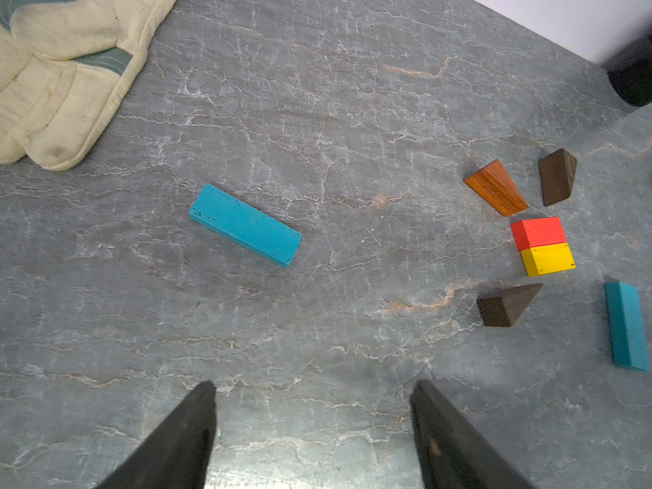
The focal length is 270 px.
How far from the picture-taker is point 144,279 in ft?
0.669

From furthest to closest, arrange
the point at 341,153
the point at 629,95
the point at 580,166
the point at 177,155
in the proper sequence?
the point at 629,95 → the point at 580,166 → the point at 341,153 → the point at 177,155

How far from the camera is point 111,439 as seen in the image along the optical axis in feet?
0.579

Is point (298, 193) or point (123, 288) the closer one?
point (123, 288)

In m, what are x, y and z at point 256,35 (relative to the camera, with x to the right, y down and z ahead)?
(-0.075, -0.212, 0.290)

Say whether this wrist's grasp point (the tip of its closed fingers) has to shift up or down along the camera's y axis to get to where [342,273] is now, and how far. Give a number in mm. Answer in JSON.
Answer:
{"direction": "up", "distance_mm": 24}

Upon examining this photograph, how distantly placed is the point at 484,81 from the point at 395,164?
0.209m

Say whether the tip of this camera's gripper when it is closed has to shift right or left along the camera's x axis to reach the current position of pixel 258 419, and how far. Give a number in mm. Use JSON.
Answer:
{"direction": "left", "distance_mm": 45}

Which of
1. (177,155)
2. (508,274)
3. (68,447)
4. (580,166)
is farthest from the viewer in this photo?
(580,166)

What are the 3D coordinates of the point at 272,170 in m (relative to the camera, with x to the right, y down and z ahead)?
(-0.052, -0.067, 0.259)

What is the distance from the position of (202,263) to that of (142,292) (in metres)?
0.047

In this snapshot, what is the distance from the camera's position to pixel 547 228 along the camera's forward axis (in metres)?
0.332

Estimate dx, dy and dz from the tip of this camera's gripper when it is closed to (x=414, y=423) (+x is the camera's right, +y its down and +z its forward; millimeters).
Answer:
(38, 12, 7)

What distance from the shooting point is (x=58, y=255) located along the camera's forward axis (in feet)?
0.622

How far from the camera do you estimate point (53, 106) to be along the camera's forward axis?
0.649 ft

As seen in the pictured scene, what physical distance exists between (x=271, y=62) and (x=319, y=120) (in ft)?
0.255

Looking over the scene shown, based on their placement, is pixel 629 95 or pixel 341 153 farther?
pixel 629 95

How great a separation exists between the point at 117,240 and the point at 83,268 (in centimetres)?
2.9

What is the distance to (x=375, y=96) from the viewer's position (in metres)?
0.322

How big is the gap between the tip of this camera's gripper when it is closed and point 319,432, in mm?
152

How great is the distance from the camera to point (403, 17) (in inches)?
14.60

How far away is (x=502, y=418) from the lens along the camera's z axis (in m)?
0.273

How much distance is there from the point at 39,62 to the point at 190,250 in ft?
0.602

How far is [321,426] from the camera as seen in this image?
0.220m

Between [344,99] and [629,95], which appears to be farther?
[629,95]

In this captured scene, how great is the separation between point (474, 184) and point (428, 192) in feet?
0.196

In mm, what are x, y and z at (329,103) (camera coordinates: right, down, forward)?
(3, -144, 298)
